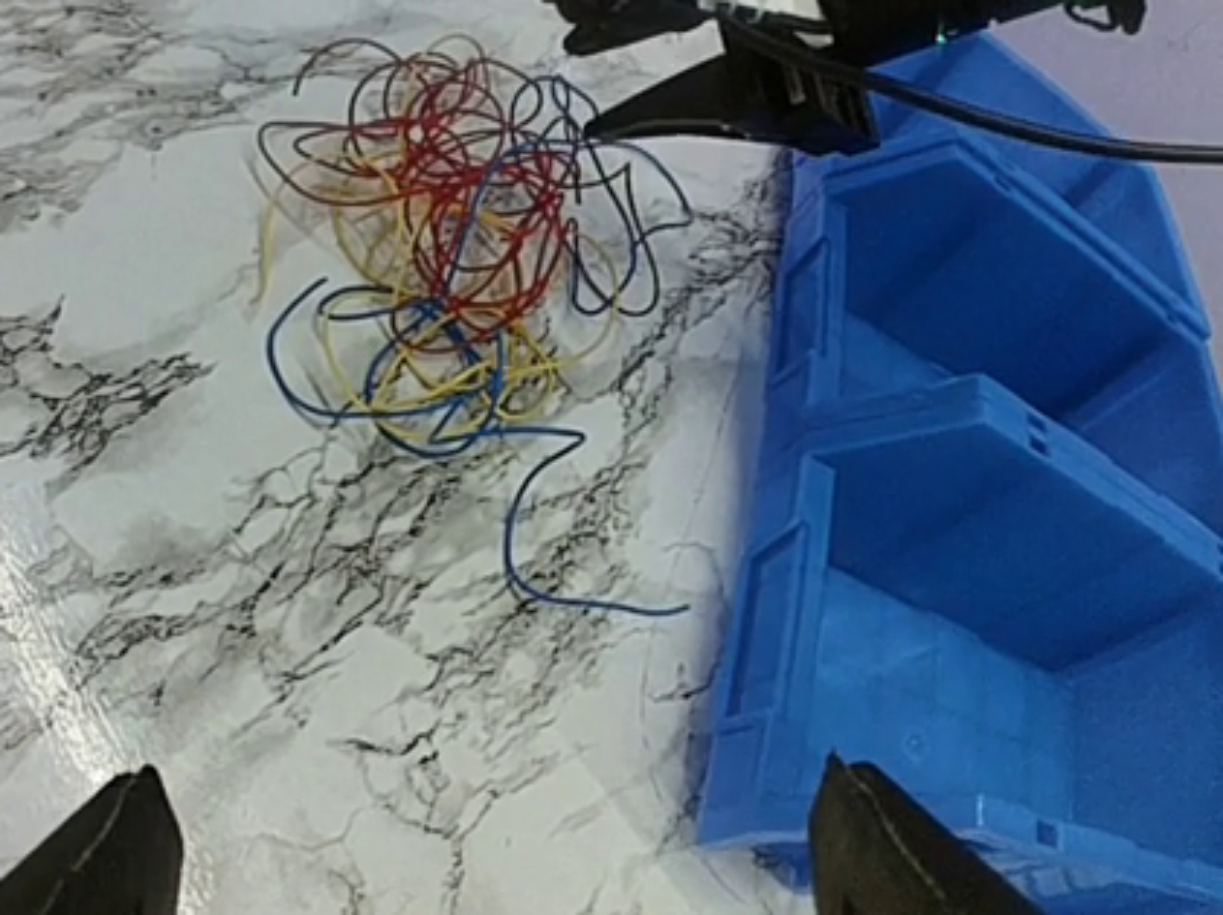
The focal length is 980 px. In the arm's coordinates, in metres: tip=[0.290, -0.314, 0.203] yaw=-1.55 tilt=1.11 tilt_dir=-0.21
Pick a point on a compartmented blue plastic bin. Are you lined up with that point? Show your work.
Compartmented blue plastic bin: at (1000, 602)
Where the gripper would land if lowered straight down: (213, 888)
Offset right in the picture: about 0.309 m
Offset up in the picture: about 0.107 m
Picture right, in the arm's axes = (cos(yaw), sin(yaw)) = (cos(-1.55), sin(-1.55)) = (0.021, -1.000)
Picture up, in the arm's axes = (-sin(yaw), cos(yaw)) = (1.000, 0.021)
Move = offset right * picture right + offset up * picture up = 0.309 * (0.021, -1.000) + 0.107 * (1.000, 0.021) = (0.113, -0.307) m
Target = tip + move = (0.290, -0.314) + (0.113, -0.307) = (0.403, -0.621) m
Length of the move = sqrt(0.113^2 + (-0.307)^2) = 0.327 m
Lined up (within 0.02 m)? 0.327 >= 0.02, so no
